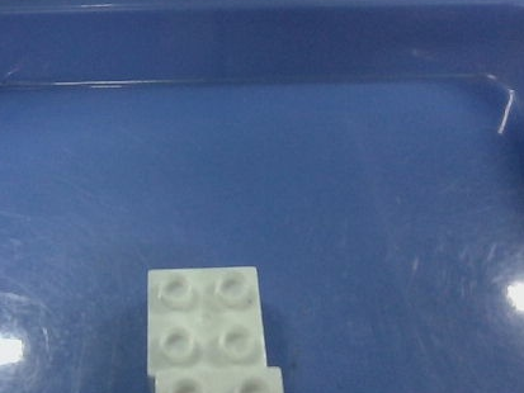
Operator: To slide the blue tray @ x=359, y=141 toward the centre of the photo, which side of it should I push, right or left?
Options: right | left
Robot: right
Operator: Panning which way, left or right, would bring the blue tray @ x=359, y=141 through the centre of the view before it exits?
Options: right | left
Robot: right
